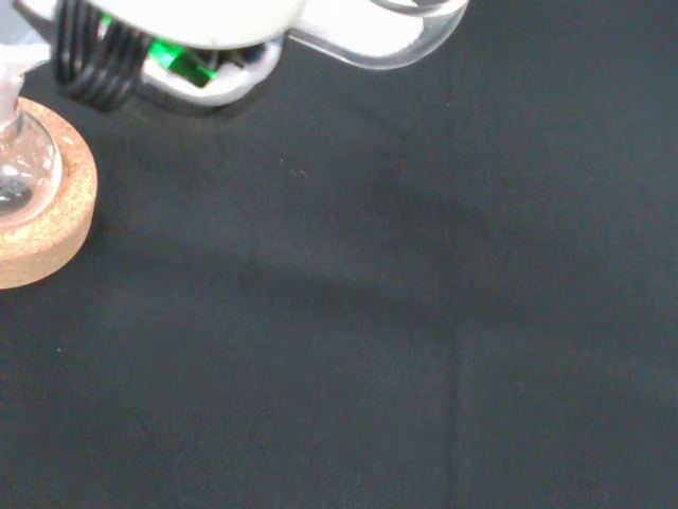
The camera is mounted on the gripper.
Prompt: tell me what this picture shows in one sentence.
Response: a dark cloth-like surface with a clear glass flask sitting in a cork ring at the left edge, and part of a white device with black coiled cable and a clear rounded piece at the top.

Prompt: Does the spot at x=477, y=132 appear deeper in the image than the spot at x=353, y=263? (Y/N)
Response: Y

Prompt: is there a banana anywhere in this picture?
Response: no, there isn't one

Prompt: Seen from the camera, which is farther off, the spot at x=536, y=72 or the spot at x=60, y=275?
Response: the spot at x=536, y=72

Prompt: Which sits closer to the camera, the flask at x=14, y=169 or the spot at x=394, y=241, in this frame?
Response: the flask at x=14, y=169

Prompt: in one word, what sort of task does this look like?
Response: labwork

